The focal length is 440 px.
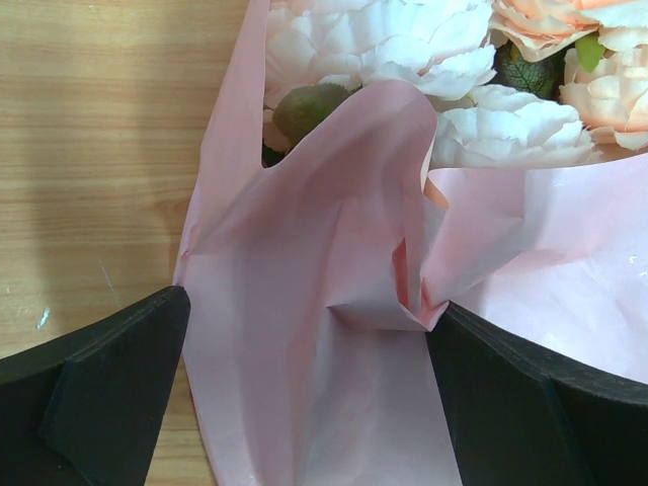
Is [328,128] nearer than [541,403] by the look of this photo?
No

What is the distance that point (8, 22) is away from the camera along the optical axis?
126 mm

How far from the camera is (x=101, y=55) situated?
0.136 meters

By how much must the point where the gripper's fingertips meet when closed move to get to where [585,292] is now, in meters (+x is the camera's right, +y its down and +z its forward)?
(0.097, -0.003, 0.002)

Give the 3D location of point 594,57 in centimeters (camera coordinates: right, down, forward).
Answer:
(8.7, -6.0, 14.6)

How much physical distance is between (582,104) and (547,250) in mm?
53

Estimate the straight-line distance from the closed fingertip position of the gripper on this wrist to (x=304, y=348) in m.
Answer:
0.019

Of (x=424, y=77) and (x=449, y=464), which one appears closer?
(x=424, y=77)

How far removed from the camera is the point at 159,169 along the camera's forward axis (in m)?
0.144

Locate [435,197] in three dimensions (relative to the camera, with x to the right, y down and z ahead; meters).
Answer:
(0.032, -0.013, 0.130)

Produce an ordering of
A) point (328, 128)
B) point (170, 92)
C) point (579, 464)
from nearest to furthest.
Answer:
point (579, 464) → point (328, 128) → point (170, 92)

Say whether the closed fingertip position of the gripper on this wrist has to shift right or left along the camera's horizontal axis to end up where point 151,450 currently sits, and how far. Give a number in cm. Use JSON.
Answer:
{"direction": "left", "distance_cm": 4.0}

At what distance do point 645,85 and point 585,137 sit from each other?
2.1cm

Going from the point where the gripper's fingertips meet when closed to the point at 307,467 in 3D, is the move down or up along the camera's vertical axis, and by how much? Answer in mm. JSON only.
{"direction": "down", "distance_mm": 56}

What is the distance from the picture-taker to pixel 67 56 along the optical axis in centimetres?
13.2

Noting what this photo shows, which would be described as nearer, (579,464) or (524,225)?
(579,464)

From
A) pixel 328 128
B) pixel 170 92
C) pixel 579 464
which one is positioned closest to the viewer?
pixel 579 464

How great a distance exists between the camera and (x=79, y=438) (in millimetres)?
82

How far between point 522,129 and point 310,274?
82mm

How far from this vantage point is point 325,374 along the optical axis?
138 mm

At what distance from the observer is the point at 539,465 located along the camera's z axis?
3.09 inches

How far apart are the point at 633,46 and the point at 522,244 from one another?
0.073 meters

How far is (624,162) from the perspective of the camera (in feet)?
0.468

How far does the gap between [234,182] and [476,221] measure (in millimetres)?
73

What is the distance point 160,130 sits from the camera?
143mm

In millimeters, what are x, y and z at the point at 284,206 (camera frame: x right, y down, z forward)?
(-12, -11, 127)

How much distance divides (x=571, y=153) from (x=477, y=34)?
5.0 centimetres
